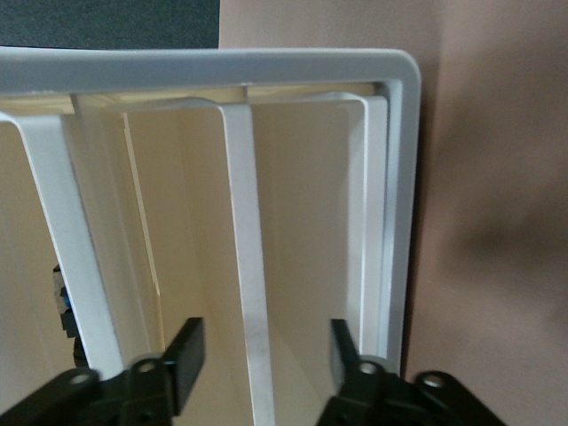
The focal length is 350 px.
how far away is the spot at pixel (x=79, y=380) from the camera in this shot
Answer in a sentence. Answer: It's roughly 0.105 metres from the lens.
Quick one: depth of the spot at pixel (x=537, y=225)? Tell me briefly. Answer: Looks like 0.125 metres.
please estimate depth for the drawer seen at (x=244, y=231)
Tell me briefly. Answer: Around 0.147 metres.
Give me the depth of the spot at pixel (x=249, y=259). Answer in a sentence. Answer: The camera is 0.151 metres from the spot at pixel (x=249, y=259).
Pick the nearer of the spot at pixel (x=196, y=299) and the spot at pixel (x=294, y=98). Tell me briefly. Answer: the spot at pixel (x=294, y=98)
